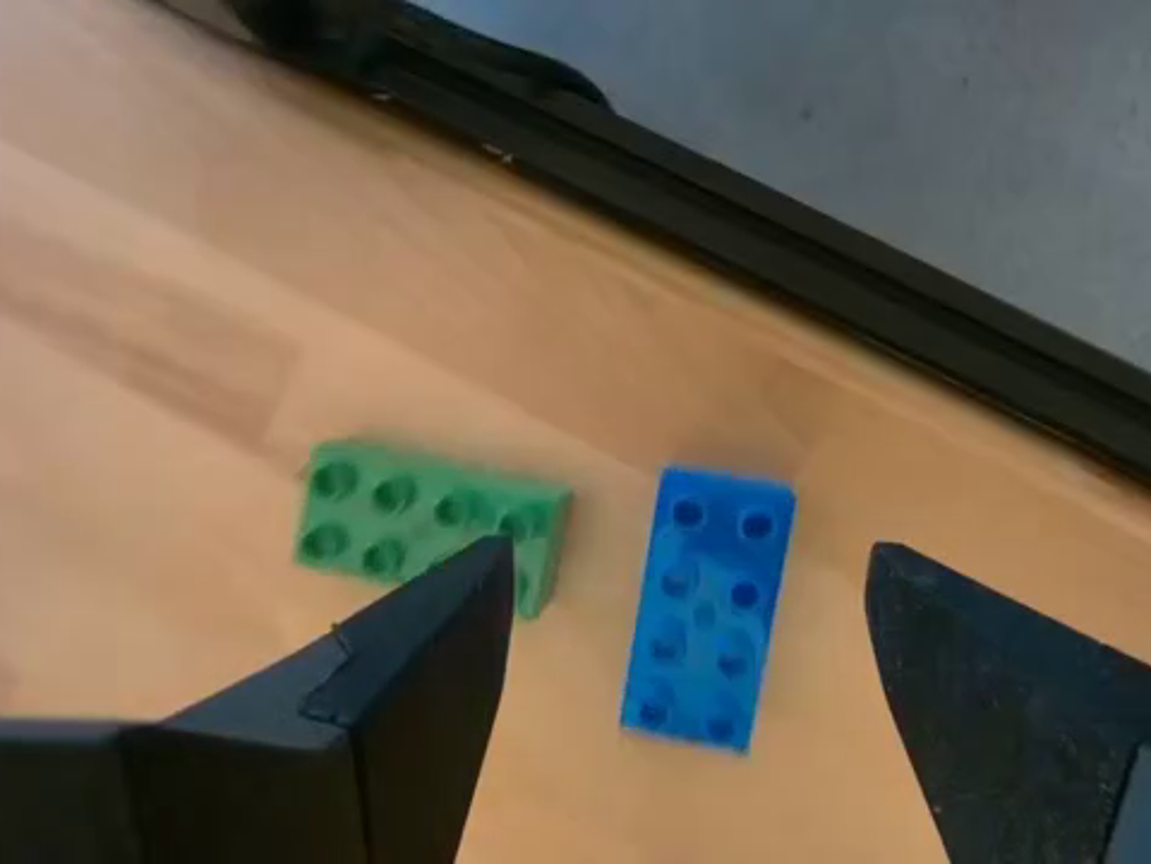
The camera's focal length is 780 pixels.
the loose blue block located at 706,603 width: 1.3 in
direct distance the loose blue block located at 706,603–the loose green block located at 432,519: 3.1 in
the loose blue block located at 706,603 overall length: 2.7 in
